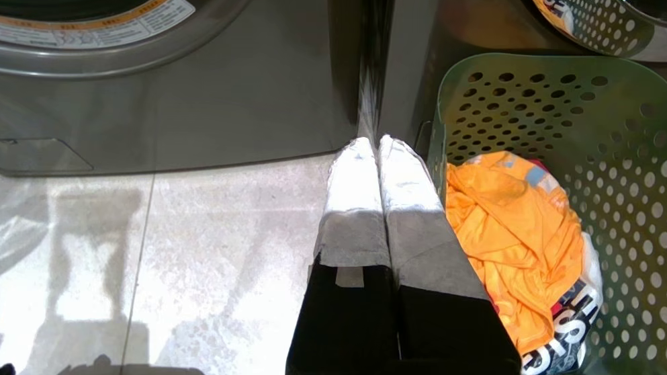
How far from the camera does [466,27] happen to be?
1.610 feet

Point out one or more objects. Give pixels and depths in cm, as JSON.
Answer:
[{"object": "clothes", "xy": [513, 241], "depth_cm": 61.7}]

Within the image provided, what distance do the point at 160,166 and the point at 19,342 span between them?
1.159 feet

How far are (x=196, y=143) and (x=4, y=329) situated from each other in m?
0.433

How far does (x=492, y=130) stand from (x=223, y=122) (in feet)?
1.354

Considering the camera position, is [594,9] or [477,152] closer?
[594,9]

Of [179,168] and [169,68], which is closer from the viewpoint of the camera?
[169,68]

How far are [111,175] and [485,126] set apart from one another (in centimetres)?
65.8

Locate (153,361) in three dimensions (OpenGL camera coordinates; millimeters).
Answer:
(-282, -270, -689)

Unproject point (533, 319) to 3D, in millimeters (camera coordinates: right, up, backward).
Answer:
(277, -183, -606)

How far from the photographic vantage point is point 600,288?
0.611 meters

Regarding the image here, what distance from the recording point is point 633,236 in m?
0.555

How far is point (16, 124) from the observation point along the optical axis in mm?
641

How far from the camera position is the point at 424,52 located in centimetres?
53.7

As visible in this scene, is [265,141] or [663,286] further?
[265,141]

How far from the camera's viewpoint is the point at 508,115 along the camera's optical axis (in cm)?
61.6

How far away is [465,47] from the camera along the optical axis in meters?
0.520

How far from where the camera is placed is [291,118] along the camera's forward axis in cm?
68.6
